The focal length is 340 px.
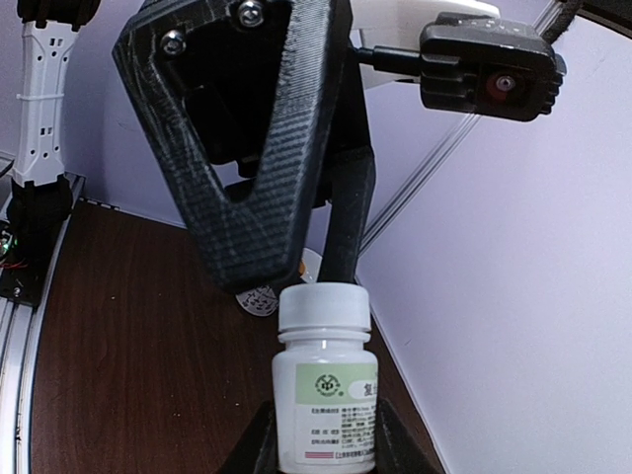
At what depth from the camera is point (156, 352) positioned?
424 millimetres

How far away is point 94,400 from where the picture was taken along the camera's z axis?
0.31 meters

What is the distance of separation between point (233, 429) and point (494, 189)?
0.70 m

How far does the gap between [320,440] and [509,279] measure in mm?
670

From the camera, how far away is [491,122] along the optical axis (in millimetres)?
731

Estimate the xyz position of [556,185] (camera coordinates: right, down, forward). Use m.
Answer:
(0.490, -0.103, 0.573)

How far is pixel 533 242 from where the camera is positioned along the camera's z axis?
0.59 m

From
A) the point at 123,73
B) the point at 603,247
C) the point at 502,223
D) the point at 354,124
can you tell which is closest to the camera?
the point at 123,73

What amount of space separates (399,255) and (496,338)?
33.8 centimetres

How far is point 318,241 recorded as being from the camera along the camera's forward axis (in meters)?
0.87

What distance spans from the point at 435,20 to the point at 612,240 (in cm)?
62.1

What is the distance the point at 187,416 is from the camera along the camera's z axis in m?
0.38

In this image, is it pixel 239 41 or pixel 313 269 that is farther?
pixel 313 269

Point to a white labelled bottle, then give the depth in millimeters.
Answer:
[326, 395], 72 millimeters

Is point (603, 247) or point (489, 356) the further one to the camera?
point (489, 356)

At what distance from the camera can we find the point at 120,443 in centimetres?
29.7

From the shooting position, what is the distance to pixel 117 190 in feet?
1.98

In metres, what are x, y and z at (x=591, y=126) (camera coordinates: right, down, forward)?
(0.573, -0.228, 0.523)
